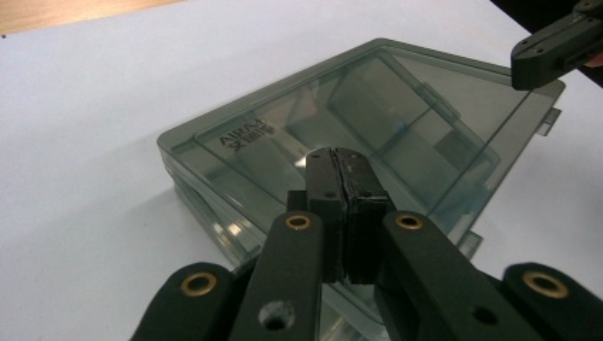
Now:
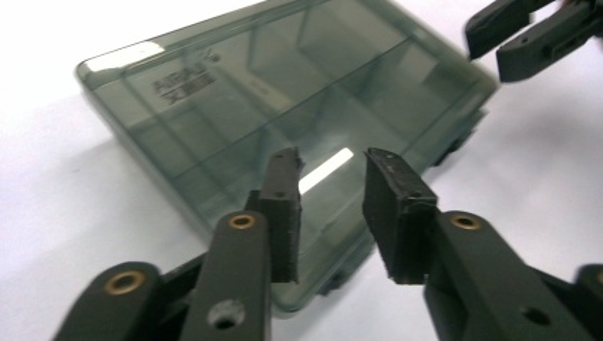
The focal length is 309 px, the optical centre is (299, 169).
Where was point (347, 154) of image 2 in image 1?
hidden
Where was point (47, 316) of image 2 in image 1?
out of view
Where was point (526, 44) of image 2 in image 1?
moved
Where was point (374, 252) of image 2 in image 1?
hidden
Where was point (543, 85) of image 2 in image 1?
[535, 142]
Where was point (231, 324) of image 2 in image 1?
on the gripper
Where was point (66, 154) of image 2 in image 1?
[131, 205]
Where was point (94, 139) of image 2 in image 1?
[155, 191]
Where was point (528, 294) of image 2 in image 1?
on the gripper
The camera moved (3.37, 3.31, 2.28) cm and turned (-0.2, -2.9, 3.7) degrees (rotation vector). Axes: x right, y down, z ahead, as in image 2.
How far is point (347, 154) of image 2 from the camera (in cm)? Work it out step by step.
Same point in image 1: hidden, so can't triangulate
Estimated depth ≈ 18.1 cm
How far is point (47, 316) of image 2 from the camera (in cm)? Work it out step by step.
Same point in image 1: out of view, so can't triangulate
Estimated depth ≈ 11.9 cm
